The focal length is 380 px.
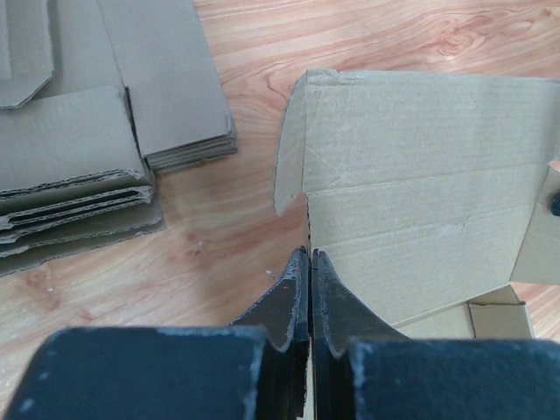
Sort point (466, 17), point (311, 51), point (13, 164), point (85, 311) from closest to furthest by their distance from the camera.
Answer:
point (13, 164), point (85, 311), point (311, 51), point (466, 17)

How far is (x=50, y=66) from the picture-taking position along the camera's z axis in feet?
0.758

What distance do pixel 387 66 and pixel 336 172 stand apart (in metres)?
0.208

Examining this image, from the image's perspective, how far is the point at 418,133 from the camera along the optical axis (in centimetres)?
16.7

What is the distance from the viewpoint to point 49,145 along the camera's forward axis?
0.735 ft

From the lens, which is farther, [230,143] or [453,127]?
[230,143]

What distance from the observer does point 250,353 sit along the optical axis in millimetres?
33

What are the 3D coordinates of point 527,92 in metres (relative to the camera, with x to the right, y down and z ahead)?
(0.125, -0.060, 0.180)

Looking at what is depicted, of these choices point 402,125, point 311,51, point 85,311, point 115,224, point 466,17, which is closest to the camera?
point 402,125

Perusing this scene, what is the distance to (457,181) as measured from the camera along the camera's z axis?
19.2 cm

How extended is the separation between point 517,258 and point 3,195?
0.293 meters

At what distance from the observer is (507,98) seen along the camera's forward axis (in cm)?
17.7

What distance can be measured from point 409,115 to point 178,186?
0.167 metres

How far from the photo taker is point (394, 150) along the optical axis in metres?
0.166

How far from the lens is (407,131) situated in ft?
0.538

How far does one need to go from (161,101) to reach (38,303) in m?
0.142

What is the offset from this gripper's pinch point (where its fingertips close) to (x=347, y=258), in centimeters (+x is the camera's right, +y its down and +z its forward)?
(2.1, 0.5, 3.5)

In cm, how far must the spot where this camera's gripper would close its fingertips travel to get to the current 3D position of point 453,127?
9.5

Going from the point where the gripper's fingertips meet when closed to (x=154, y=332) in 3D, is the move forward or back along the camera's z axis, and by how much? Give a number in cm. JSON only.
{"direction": "back", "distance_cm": 11.3}

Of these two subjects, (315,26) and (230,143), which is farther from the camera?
(315,26)

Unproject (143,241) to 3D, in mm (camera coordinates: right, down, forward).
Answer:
(-89, 20, 257)

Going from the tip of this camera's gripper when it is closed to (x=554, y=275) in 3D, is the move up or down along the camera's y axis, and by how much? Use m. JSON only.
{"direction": "down", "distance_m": 0.025}

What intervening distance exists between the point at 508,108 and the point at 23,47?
0.276m

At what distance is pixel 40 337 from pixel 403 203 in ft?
0.734

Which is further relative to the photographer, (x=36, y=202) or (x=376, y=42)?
(x=376, y=42)

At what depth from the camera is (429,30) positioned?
0.339 m

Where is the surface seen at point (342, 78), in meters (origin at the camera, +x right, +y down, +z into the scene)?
(0.024, -0.050, 0.143)
